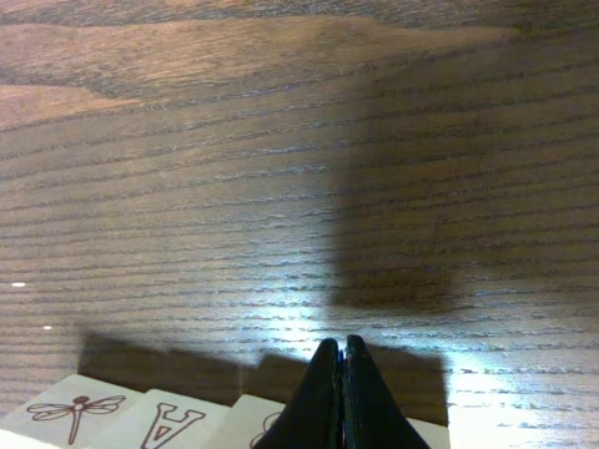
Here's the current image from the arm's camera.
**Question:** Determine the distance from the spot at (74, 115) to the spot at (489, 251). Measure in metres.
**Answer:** Around 0.126 m.

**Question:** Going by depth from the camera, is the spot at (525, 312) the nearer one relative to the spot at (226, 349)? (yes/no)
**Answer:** Yes.

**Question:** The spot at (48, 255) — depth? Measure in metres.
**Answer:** Around 0.140 m.

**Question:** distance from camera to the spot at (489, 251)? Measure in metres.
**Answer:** Around 0.097 m.

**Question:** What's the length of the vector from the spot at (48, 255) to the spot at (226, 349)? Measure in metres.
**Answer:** Around 0.068 m.

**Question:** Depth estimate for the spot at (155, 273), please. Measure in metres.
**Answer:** Around 0.128 m.

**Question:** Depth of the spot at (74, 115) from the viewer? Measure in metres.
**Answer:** Around 0.128 m.

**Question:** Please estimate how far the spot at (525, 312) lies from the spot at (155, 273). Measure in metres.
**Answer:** Around 0.106 m.

